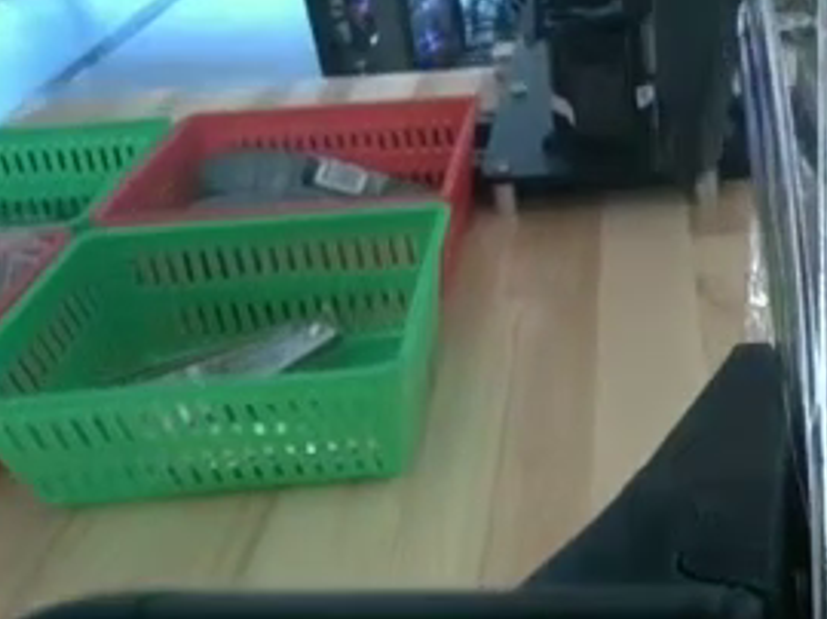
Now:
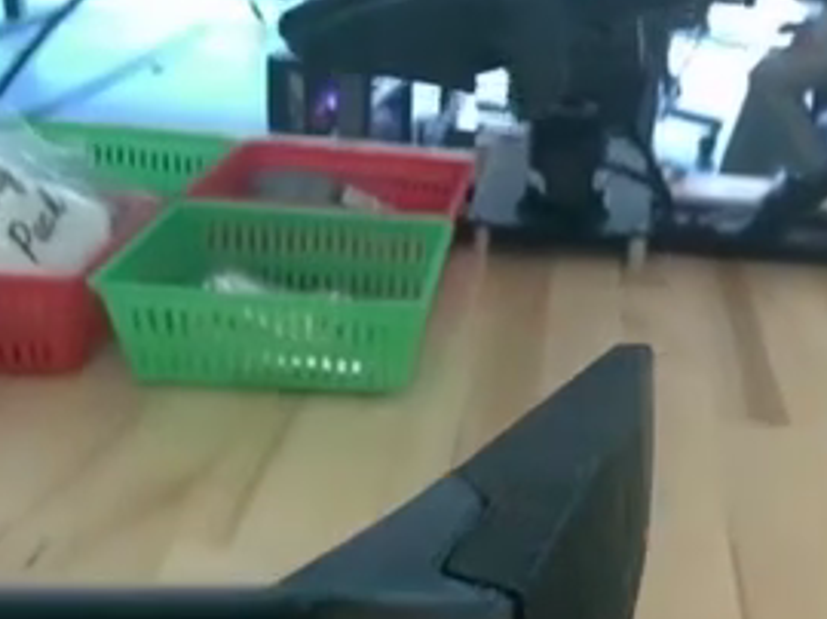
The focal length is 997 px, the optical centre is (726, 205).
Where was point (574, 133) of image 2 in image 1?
[604, 38]
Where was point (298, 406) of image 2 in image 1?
[270, 507]
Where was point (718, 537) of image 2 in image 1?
out of view
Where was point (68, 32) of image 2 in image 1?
out of view
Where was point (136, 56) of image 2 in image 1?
out of view
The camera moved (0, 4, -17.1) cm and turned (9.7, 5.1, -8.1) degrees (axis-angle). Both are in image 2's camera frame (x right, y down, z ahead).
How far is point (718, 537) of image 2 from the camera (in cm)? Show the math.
In image 1: out of view, so can't triangulate
Estimated depth ≈ 42.7 cm
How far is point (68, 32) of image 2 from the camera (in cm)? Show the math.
In image 1: out of view, so can't triangulate
Estimated depth ≈ 406.7 cm
